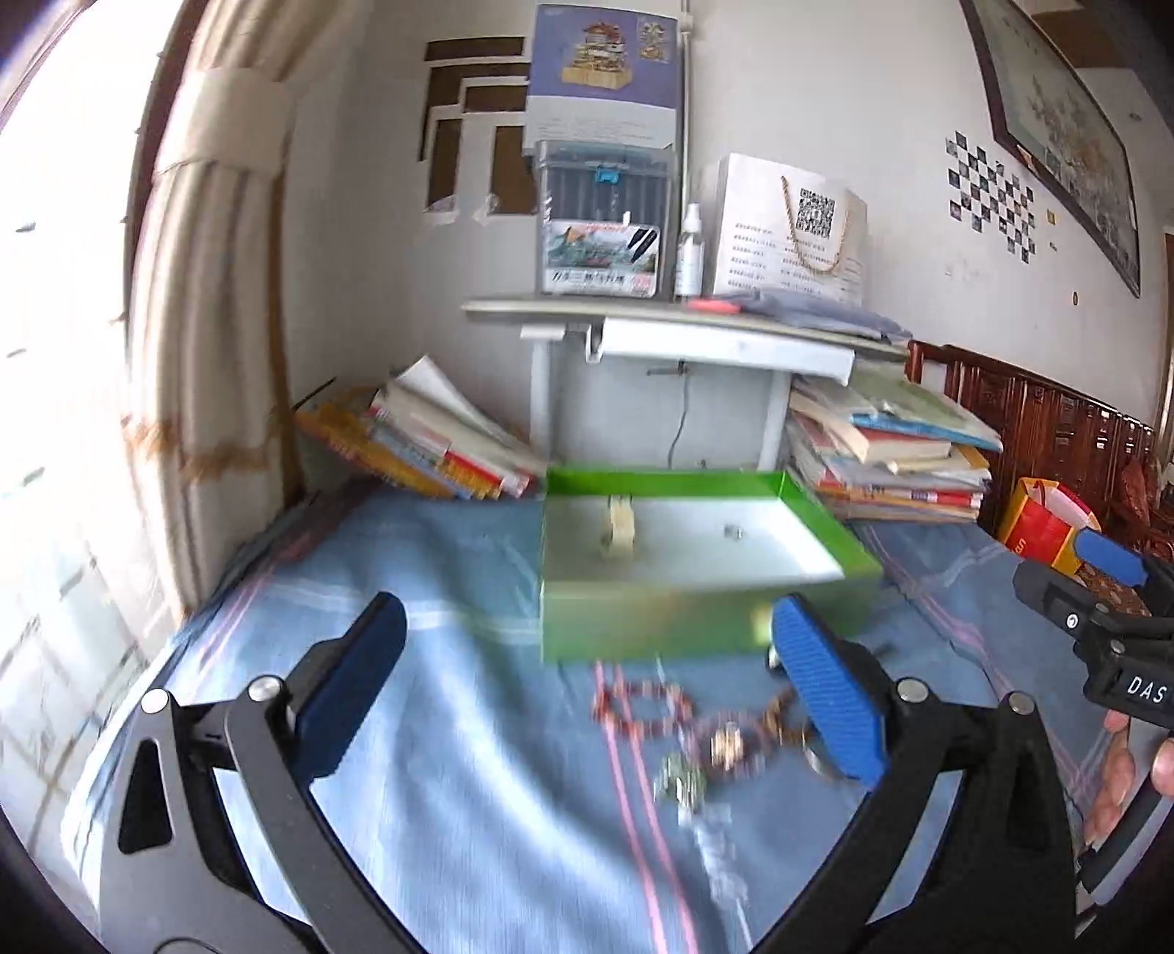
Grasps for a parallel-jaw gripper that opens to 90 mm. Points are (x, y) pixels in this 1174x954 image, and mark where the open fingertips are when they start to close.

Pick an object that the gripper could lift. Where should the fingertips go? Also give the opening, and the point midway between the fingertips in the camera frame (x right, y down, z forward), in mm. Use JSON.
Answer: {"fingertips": [[704, 721], [751, 777]], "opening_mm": 54, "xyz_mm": [90, 181, 237]}

